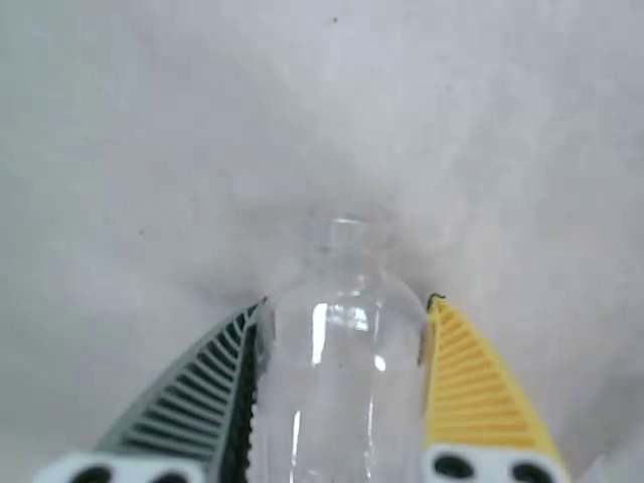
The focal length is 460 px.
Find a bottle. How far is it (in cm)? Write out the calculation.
Location: (343, 371)
Opposite edges: (256, 346), (420, 352)
Apparent span = sqrt((420 - 256)**2 + (352 - 346)**2) = 164 px
True span ~ 4.6 cm
Distance = focal length * true span / apparent span = 460 * 4.6 / 164 = 12.9 cm
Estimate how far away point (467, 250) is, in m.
0.12
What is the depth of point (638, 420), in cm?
14.4
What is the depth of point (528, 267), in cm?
12.1
